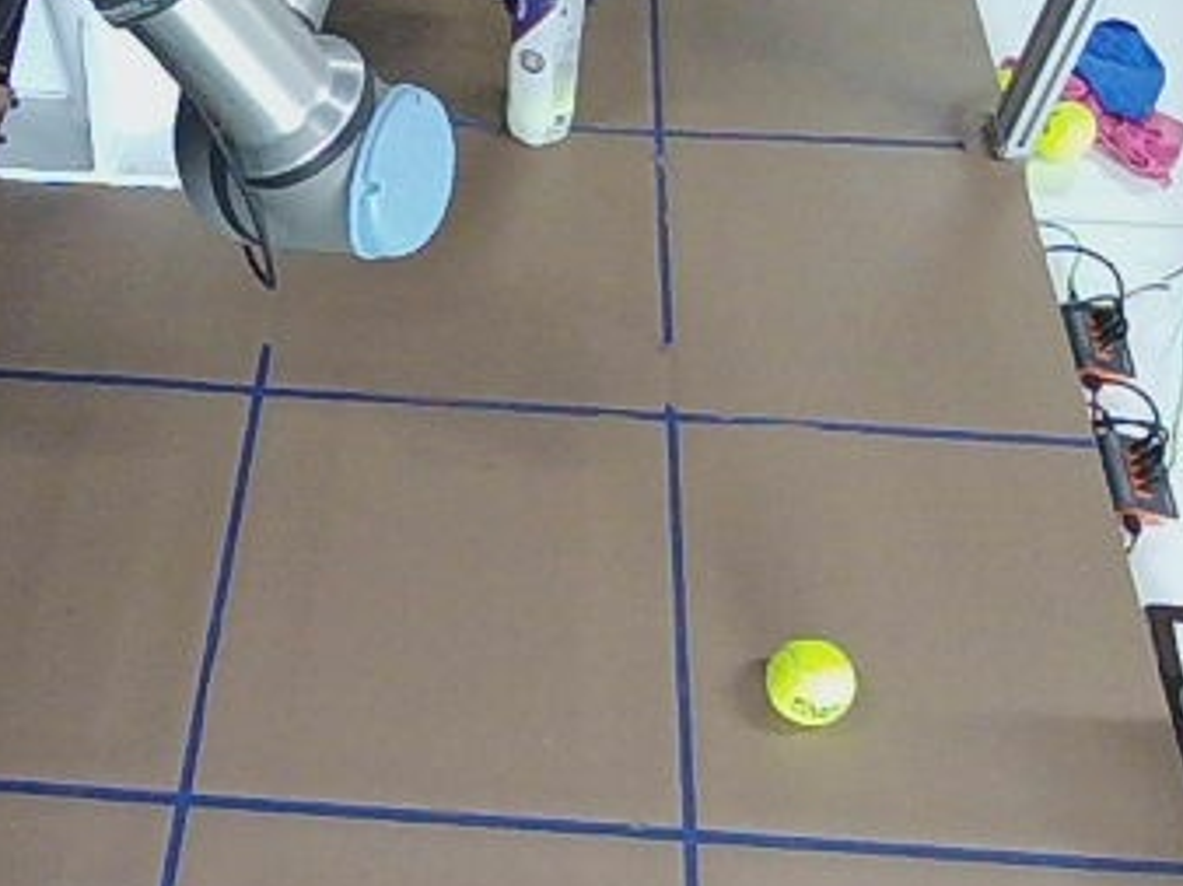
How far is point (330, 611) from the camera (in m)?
1.118
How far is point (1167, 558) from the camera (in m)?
1.261
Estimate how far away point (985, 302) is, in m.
1.317
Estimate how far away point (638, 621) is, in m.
1.115
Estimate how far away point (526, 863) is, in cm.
99.1
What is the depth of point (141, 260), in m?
1.347
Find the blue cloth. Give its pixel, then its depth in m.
(1118, 61), 1.671 m
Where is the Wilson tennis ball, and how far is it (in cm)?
(810, 681), 101.9 cm
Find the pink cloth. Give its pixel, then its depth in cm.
(1153, 145), 157.3 cm
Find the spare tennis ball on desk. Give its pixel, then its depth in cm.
(1069, 131), 154.5 cm
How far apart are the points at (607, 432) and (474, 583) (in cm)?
20.9
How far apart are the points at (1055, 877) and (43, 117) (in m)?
1.235
